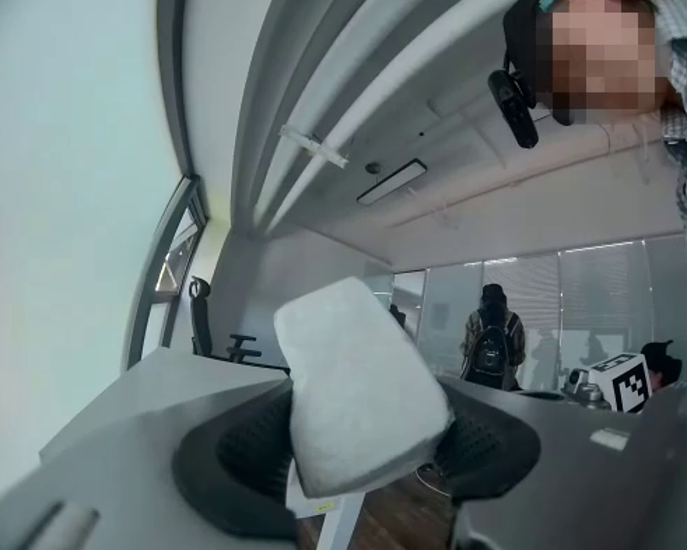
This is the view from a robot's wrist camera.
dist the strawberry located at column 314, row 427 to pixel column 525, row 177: Not found.
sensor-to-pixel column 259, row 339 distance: 10.4ft.
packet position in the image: column 356, row 393
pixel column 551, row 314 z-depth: 5.9ft.
